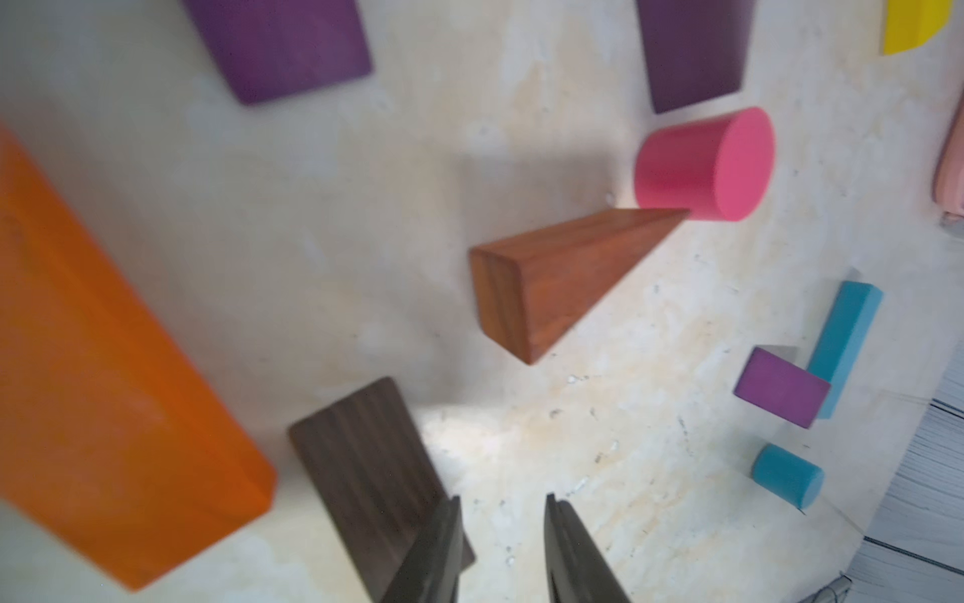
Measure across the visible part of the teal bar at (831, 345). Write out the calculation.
Actual span ≈ 2.7 cm
Edge pixels: (818, 340), (856, 356)
Span in pixels = √((856 − 818)² + (356 − 340)²) = 41 px
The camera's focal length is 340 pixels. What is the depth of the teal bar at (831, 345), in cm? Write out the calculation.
Distance from the camera = focal length × actual span / span in pixels = 340 × 2.7 / 41 = 22.4 cm
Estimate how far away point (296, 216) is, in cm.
7.8
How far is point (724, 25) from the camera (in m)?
0.091
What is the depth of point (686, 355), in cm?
16.4
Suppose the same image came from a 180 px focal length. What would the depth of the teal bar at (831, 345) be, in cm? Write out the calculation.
Distance from the camera = focal length × actual span / span in pixels = 180 × 2.7 / 41 = 11.9 cm
